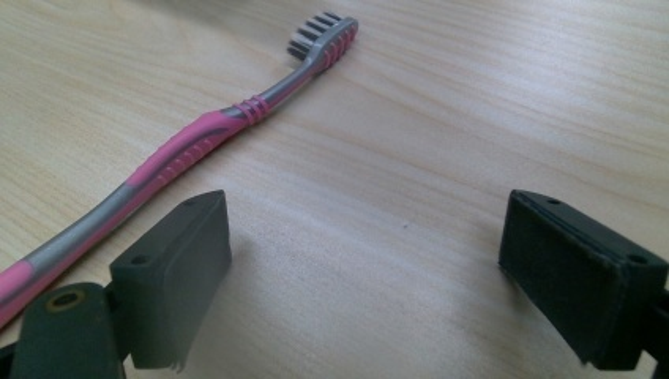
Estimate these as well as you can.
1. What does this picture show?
A pink and grey toothbrush lies on a light wooden surface, with two dark gripper jaws at the bottom of the view.
2. Which one is more in the foreground, point x=114, y=30 or the toothbrush at x=188, y=146? Tell me briefly.
The toothbrush at x=188, y=146 is nearer the lens.
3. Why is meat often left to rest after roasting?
Resting helps the meat keep its juices when it is cut.
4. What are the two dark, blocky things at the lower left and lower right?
Gripper jaws
5. Report the depth value at point x=543, y=253. Tell me briefly.
That's 7.5 centimetres.
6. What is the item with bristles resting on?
It is resting on a light surface with a wood grain.
